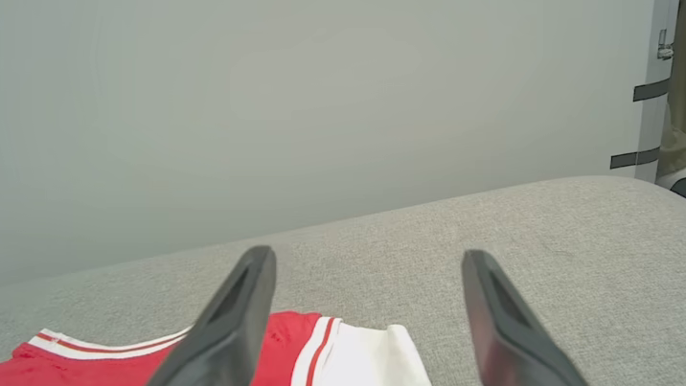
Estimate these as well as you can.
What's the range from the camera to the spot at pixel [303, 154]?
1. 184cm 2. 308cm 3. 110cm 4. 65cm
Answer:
4.
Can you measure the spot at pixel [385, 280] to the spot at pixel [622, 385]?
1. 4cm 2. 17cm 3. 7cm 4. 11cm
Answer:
2.
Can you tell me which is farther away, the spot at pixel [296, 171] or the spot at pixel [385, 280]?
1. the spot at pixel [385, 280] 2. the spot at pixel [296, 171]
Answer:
2.
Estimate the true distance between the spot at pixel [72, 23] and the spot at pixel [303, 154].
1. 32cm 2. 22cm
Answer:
1.
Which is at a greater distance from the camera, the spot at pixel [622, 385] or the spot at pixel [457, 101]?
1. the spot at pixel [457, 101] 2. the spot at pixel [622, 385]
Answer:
1.
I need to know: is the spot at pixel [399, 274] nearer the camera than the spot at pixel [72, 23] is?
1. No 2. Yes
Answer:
2.
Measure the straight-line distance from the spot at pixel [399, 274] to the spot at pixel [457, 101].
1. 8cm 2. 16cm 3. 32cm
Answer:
3.
